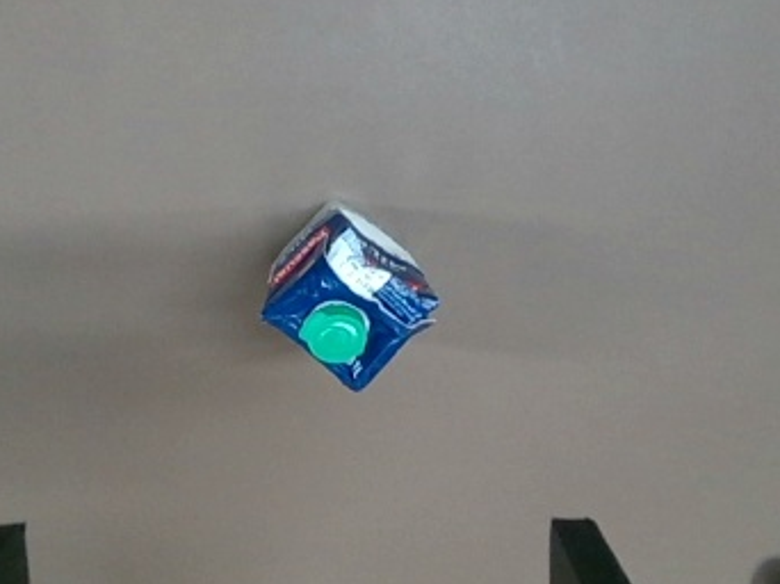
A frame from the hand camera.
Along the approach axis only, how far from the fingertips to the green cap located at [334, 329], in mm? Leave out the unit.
272
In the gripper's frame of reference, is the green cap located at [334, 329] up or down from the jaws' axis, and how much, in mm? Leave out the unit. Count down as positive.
29
